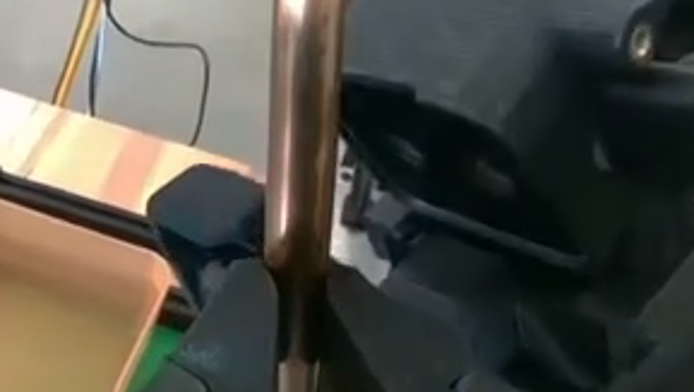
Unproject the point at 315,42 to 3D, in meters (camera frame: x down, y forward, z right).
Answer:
(-0.018, 0.090, -0.004)

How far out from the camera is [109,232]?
52.4cm

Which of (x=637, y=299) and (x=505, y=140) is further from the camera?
(x=637, y=299)

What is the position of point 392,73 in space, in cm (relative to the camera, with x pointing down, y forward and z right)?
(-1.9, 12.4, 0.7)

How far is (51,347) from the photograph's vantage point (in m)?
0.460

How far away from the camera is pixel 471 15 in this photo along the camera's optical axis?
122 mm

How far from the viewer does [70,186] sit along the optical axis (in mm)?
561

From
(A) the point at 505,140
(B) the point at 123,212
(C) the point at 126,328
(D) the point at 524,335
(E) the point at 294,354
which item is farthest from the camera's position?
(B) the point at 123,212

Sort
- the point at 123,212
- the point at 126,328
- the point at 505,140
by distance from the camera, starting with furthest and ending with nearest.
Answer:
the point at 123,212 > the point at 126,328 > the point at 505,140

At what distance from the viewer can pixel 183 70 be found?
6.818ft

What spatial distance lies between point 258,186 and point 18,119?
1.576 ft

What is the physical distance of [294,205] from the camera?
0.096 metres

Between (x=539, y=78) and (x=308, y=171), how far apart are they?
4.2 cm

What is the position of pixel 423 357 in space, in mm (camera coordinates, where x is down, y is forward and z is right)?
(16, 79, 7)

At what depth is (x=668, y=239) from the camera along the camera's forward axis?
15.0 cm

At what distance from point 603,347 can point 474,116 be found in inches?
2.08

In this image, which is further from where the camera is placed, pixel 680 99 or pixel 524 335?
pixel 524 335

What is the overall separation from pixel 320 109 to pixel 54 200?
18.74 inches

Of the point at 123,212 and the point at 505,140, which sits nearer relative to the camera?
the point at 505,140

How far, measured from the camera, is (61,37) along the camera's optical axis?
2.109 meters

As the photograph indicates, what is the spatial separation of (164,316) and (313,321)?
0.404 m

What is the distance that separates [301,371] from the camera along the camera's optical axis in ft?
0.310

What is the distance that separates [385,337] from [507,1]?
6.1 centimetres
